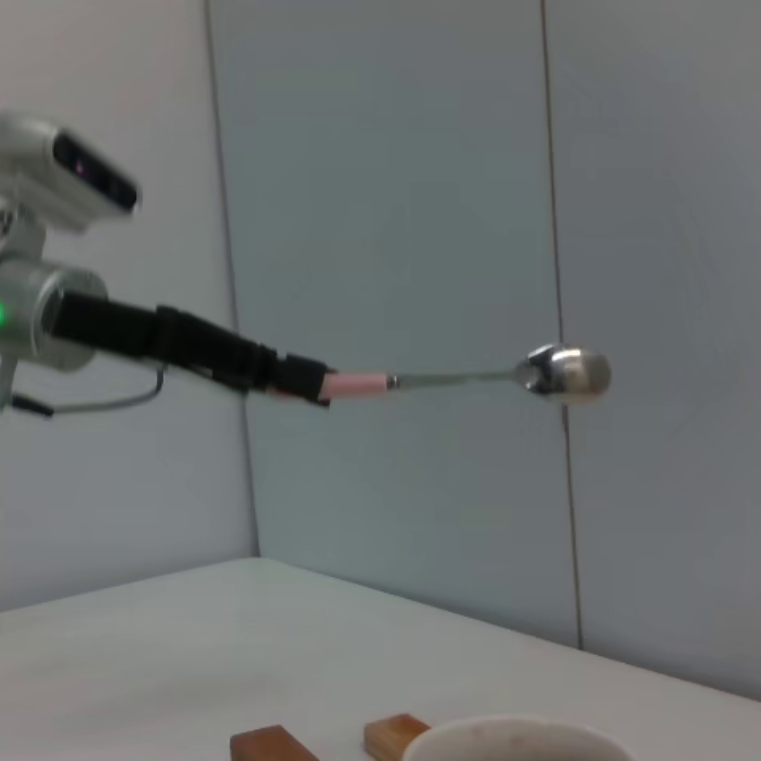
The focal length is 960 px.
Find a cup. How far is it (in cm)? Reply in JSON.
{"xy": [490, 738], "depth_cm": 35.5}
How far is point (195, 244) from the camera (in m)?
0.97
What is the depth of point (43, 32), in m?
0.90
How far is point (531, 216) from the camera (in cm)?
66.5
